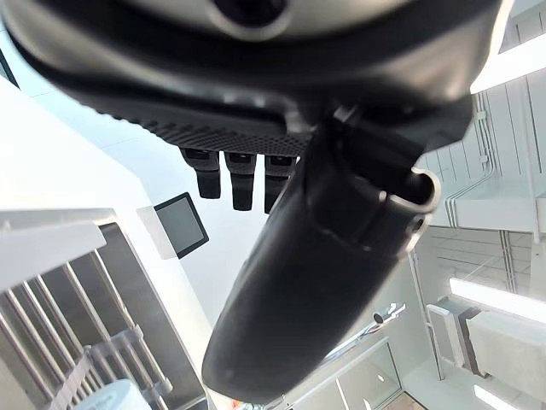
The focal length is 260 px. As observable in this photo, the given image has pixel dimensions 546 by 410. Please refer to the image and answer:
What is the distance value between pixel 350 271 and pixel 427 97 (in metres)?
0.039

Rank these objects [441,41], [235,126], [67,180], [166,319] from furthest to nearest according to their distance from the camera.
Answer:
1. [166,319]
2. [67,180]
3. [235,126]
4. [441,41]

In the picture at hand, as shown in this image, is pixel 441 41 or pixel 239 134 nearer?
pixel 441 41

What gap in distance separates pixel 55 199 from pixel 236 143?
32.3cm

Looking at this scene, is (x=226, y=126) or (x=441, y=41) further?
(x=226, y=126)

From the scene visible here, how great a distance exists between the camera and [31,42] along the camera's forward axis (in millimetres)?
43

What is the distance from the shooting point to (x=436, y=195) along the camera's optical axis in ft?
0.195

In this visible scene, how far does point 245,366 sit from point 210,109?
75 millimetres

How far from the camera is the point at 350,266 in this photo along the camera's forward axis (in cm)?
6.1

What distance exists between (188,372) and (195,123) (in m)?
0.581

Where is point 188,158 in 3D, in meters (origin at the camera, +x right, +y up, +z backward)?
(-0.041, 0.024, -0.111)

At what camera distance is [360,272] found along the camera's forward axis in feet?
0.203

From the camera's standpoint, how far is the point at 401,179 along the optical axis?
0.059m

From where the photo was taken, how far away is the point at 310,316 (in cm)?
6.8

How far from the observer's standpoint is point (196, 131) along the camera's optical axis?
68mm

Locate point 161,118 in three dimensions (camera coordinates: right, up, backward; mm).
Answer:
(-27, 21, -58)

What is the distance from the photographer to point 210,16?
40 mm

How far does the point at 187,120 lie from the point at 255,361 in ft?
0.233

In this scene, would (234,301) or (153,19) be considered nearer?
(153,19)

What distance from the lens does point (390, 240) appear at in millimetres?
58

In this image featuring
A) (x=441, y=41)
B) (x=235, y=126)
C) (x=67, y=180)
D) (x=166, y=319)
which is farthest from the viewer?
(x=166, y=319)

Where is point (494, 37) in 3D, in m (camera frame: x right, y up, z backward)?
(0.035, 0.029, -0.042)
